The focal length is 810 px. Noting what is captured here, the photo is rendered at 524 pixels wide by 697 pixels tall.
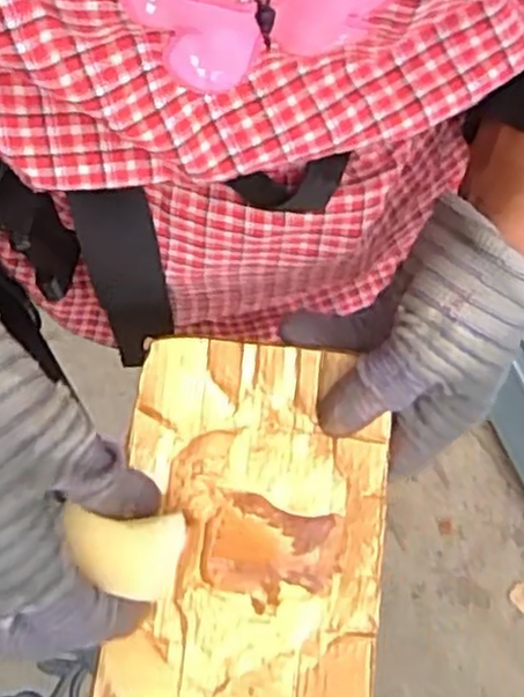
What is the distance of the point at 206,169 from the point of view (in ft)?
0.83

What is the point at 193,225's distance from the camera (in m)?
0.33

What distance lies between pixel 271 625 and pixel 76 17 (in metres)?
0.24

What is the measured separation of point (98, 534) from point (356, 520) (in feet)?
0.37

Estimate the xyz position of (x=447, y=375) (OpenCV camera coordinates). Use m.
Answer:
(0.069, 0.010, 0.307)

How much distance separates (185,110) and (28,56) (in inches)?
1.96

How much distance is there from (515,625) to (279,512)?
891 mm

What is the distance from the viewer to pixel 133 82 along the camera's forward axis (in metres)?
0.23

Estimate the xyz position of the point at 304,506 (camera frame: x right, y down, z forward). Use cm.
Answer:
(1.8, 6.6, 34.1)

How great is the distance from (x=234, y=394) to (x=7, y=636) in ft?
0.44

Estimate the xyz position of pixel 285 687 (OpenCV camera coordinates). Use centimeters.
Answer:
(0.9, 13.5, 32.5)

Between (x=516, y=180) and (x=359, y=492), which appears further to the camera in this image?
(x=359, y=492)

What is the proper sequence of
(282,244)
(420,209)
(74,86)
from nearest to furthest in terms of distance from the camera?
(74,86), (282,244), (420,209)

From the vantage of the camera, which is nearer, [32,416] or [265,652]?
[32,416]

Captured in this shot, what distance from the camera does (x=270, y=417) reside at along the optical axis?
34.7cm

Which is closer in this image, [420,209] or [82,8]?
[82,8]

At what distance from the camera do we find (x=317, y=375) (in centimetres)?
34.4

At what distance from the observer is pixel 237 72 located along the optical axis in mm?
239

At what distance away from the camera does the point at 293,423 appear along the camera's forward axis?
0.35m

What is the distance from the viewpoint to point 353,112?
0.26 meters

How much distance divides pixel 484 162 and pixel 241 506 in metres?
0.17

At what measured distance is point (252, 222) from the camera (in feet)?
1.06

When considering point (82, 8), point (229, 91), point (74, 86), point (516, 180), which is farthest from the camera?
point (516, 180)
